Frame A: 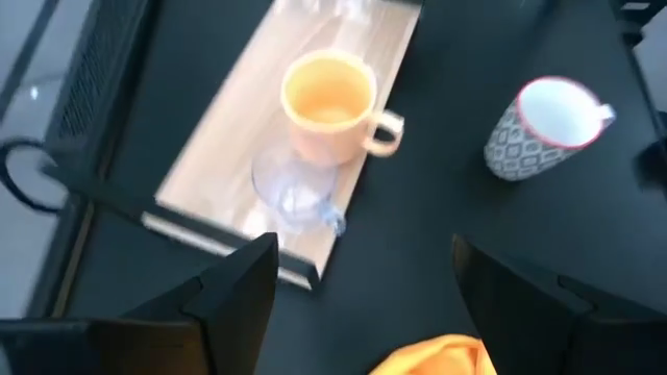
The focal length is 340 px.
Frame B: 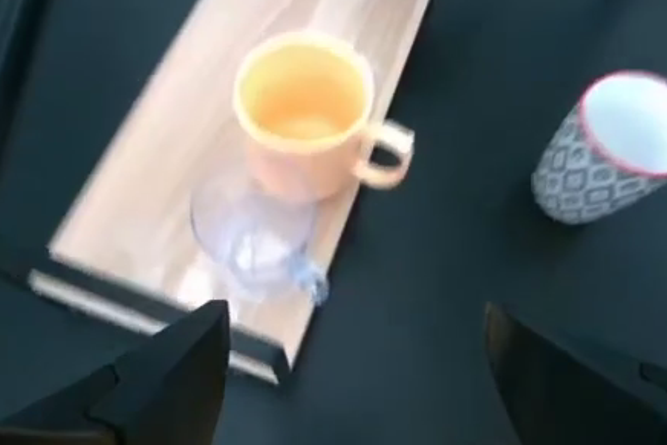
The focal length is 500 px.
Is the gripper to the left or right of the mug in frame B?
Left.
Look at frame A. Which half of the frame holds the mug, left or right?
Right.
